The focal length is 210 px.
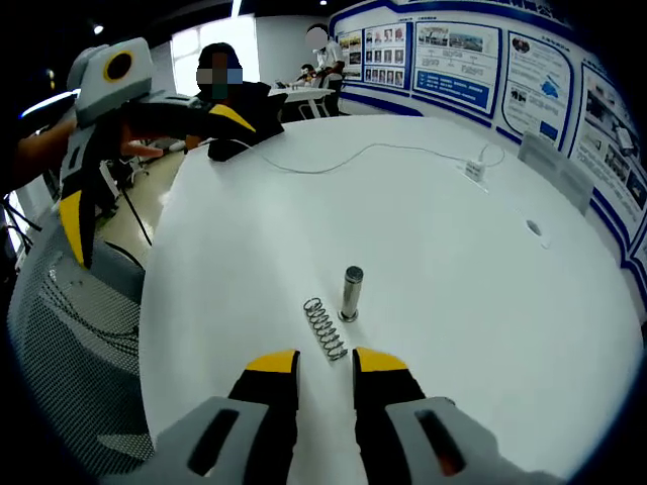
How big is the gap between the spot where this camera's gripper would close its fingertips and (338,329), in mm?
38

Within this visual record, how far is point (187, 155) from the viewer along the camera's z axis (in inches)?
19.74

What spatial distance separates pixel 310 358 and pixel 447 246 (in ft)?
0.63

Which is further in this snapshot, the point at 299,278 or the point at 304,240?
the point at 304,240

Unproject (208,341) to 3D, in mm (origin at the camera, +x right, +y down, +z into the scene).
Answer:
(-102, 79, 152)

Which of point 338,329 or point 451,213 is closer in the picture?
point 338,329

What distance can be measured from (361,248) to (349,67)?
14.368 ft

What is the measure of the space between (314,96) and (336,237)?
210.7 centimetres

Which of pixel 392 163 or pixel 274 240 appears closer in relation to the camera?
pixel 274 240

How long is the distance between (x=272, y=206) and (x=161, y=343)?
0.22 m

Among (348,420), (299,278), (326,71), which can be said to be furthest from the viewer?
(326,71)

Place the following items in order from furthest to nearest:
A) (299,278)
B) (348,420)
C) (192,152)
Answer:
(192,152) → (299,278) → (348,420)

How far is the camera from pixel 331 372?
13.9 centimetres

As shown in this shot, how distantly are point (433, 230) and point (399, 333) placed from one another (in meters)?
0.14

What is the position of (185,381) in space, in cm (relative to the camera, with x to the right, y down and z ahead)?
(-11.9, 11.0, 12.4)

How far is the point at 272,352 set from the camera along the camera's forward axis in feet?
0.49

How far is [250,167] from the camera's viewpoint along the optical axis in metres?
0.38

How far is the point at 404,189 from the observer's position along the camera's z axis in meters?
0.31

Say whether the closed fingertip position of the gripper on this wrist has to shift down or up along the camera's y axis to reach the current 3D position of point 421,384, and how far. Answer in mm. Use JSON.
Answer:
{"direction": "down", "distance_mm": 40}

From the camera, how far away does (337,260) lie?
0.698 ft

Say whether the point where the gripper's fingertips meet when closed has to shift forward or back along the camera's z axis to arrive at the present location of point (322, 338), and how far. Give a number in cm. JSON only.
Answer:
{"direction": "forward", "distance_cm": 3.2}

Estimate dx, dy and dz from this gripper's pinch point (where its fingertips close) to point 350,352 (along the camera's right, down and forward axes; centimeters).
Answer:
(1.4, 1.6, 2.5)

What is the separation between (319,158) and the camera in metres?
0.39

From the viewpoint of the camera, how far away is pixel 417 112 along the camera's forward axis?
7.243ft

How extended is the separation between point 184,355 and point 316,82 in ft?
8.96

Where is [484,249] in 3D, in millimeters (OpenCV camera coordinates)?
(202, -1, 219)

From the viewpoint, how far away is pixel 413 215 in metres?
0.26
